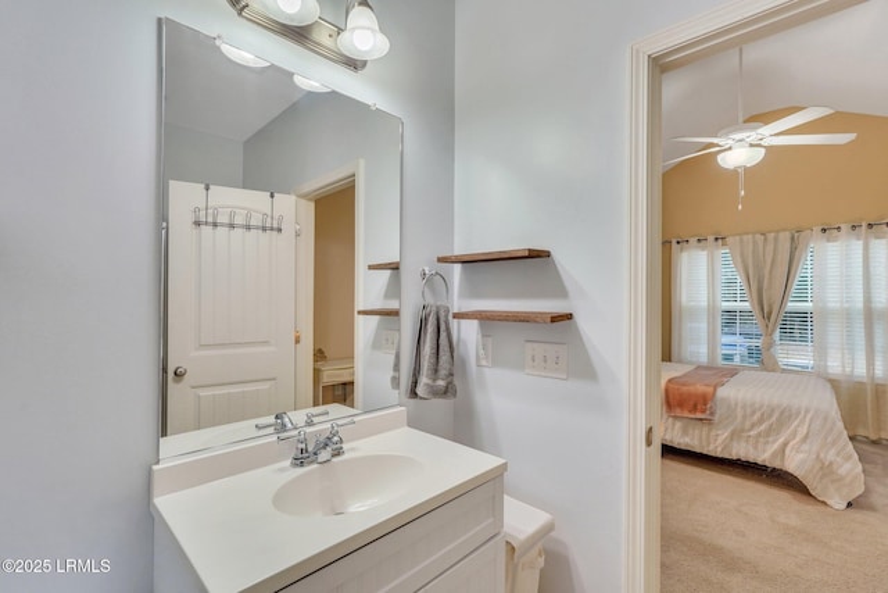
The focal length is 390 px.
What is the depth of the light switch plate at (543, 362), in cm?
136.0
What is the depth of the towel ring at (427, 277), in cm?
154.6
